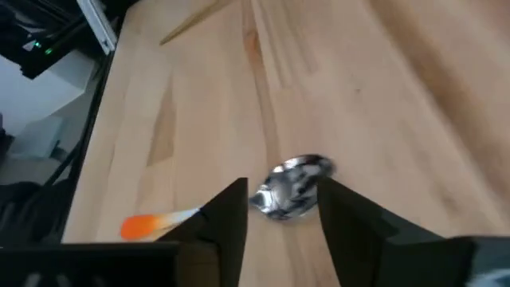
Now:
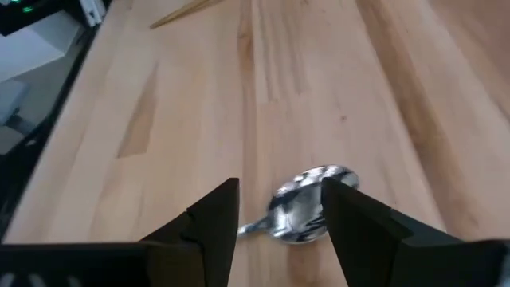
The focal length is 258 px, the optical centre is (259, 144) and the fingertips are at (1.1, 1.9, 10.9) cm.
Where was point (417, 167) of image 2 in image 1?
[442, 119]
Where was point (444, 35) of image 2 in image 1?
out of view
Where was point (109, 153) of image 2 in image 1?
[140, 163]
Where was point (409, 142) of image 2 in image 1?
[430, 98]
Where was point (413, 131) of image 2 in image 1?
[432, 86]
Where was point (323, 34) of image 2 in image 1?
[325, 15]
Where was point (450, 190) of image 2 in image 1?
[480, 136]
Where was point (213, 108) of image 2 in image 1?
[229, 105]
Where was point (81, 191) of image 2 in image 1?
[119, 201]
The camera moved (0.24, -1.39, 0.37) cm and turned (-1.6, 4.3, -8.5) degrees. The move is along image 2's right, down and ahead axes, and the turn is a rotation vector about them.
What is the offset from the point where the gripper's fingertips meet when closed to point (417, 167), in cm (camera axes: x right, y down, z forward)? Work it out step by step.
In image 1: (442, 119)
Lens distortion: small
With the camera's turn undone = (442, 119) rotated by (1.6, -4.3, 8.5) degrees = (417, 138)
Disparity in y = 138 − 167 = -29 px
Pixels from centre = 138 − 144 = -6 px
Depth = (focal length × move down − pixels from centre × move ahead) / disparity = (258 × (-1.39) − (-6) × 0.37) / (-29) = (-358.62 − (-2.22)) / (-29) = -356.4 / (-29) = 12.3 cm
Right of the camera = (x − centre x) × depth / focal length = (417 − 259) × 12.3 / 258 = 7.5 cm
Down from the camera = (y − centre y) × depth / focal length = (167 − 144) × 12.3 / 258 = 1.1 cm
From the fingertips = (right, down, depth) − fingertips = (7.5, 1.1, 12.3) − (1.1, 1.9, 10.9) = (6.4, -0.8, 1.4) cm
If I closed now, would that point be between the fingertips? no
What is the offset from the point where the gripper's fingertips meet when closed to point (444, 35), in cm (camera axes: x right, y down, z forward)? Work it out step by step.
In image 1: out of view, so can't triangulate
Depth by eye ≈ 16.5 cm
Right of the camera ≈ 12.0 cm
Down from the camera ≈ -7.1 cm
From the fingertips = (right, down, depth) − fingertips = (12.0, -7.1, 16.5) − (1.1, 1.9, 10.9) = (10.9, -9.0, 5.6) cm
If I closed now, would that point be between the fingertips? no
